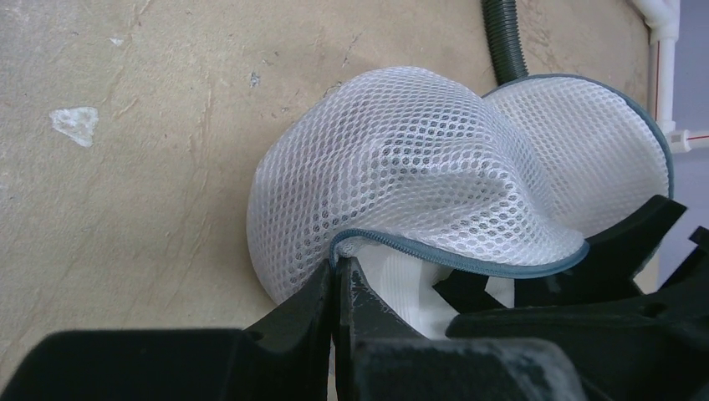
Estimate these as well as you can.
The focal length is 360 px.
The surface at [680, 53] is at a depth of 63.2cm.
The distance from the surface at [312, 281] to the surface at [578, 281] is 16.9cm.
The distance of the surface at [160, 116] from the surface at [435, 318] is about 16.9cm.
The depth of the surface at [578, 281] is 20.5cm.
